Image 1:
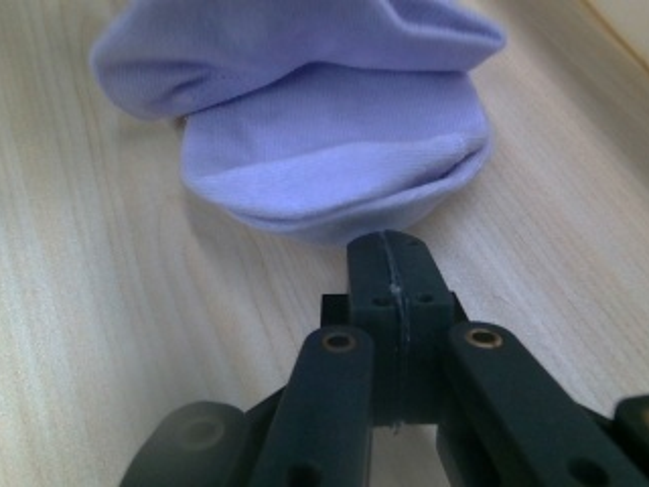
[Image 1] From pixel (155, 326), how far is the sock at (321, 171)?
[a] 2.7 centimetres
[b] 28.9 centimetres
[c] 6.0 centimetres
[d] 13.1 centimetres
[c]
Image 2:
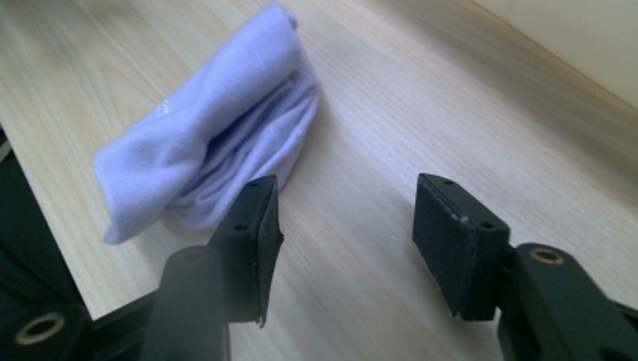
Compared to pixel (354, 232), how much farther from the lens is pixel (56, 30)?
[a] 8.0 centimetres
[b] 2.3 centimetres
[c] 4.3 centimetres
[a]
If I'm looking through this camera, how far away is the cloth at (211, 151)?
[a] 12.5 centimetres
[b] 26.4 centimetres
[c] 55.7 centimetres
[a]
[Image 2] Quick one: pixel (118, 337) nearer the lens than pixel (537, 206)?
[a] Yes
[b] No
[a]
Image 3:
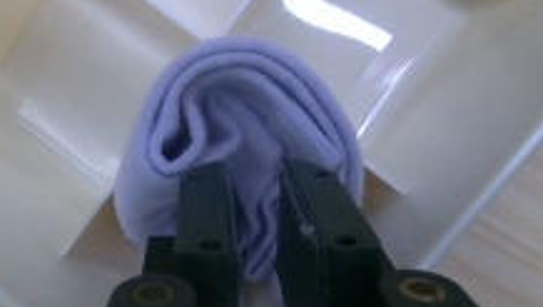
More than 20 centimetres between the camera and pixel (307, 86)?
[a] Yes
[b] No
[b]
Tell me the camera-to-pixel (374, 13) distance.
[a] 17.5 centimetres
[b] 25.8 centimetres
[a]
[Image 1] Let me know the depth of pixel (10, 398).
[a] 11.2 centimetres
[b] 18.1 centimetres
[a]
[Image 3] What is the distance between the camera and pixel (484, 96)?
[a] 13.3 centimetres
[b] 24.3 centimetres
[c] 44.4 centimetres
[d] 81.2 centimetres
[a]
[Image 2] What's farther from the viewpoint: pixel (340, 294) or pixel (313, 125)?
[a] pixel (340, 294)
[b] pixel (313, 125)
[b]
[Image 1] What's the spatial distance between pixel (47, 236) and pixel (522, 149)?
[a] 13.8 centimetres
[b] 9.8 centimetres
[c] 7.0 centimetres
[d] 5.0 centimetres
[a]
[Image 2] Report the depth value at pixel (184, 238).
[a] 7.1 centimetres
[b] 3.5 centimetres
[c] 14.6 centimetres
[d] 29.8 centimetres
[c]
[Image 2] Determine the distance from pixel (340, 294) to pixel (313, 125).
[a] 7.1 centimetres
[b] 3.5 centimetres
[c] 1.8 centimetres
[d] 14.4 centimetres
[a]
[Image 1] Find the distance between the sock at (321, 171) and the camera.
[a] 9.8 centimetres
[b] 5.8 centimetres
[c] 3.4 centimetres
[a]
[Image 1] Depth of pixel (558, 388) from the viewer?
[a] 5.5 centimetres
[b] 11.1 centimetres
[a]
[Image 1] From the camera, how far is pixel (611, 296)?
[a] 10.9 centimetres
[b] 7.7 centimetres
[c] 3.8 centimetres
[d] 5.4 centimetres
[a]
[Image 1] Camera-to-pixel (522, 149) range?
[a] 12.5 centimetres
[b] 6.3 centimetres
[a]
